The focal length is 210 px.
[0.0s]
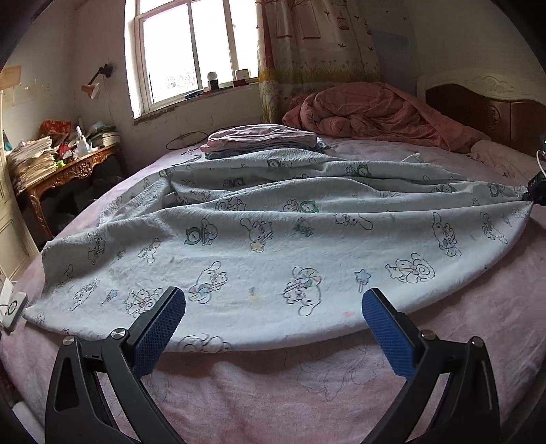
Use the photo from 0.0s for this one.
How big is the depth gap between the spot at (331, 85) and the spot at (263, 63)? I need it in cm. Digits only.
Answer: 15.9
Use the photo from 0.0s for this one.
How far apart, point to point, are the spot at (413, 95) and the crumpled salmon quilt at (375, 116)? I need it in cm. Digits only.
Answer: 83.4
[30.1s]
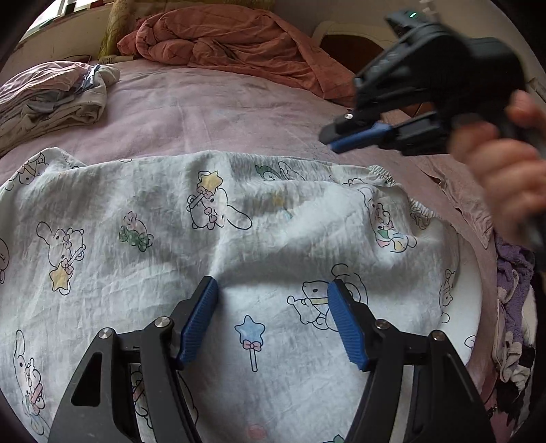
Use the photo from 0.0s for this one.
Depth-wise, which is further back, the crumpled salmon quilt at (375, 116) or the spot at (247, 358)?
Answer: crumpled salmon quilt at (375, 116)
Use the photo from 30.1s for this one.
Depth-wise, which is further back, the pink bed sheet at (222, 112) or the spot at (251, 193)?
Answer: pink bed sheet at (222, 112)
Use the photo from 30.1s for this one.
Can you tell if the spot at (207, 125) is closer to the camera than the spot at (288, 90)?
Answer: yes
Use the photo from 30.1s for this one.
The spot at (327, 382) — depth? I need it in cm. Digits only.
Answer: 8.3
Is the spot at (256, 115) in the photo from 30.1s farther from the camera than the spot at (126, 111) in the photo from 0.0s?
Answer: no
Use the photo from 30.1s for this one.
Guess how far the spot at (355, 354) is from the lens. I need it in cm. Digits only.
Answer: 6.9
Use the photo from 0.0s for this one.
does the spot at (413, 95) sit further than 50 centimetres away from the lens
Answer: yes
